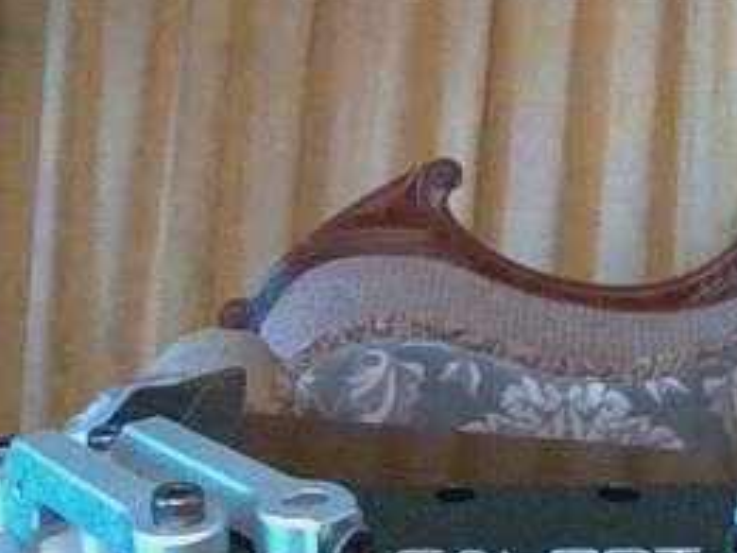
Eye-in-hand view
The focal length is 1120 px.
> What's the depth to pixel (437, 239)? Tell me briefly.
Pixel (437, 239) is at a depth of 71.6 in.
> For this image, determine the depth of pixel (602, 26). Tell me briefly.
The depth of pixel (602, 26) is 89.0 in.
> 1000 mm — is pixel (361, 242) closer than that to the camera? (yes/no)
No.
